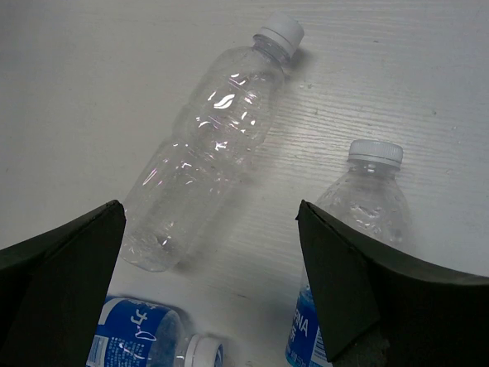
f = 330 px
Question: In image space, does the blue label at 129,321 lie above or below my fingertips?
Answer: In the 2D image, the blue label at 129,321 is below the fingertips.

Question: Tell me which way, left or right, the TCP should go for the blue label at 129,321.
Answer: It's left for the blue label at 129,321.

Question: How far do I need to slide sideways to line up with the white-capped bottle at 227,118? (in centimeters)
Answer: For the white-capped bottle at 227,118: 0.8 centimetres right.

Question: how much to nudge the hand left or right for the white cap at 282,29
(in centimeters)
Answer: About 4.6 centimetres right.

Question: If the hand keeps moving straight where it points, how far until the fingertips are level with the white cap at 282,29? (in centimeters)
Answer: Roughly 14.2 centimetres.

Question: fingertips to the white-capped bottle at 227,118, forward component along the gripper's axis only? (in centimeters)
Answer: About 10.0 centimetres.

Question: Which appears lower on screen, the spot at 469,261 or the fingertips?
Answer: In the picture, the spot at 469,261 appears lower than the fingertips.

